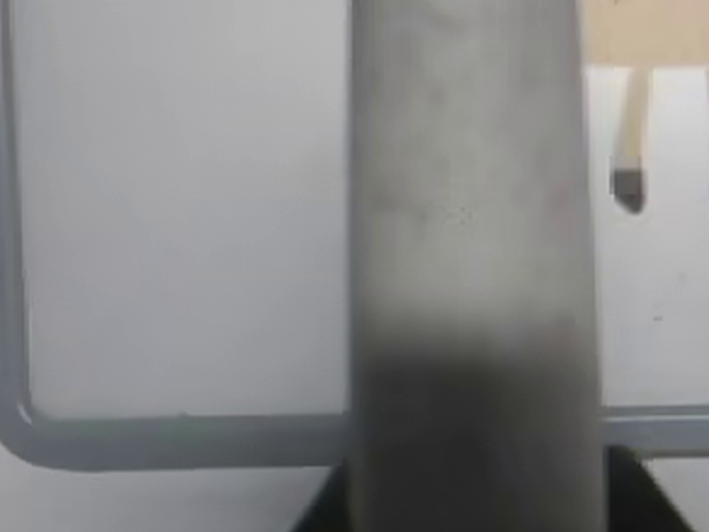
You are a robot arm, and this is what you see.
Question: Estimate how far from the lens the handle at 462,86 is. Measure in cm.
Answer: Around 8.7 cm.

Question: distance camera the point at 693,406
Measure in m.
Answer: 0.184 m or so.

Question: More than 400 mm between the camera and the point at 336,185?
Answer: No

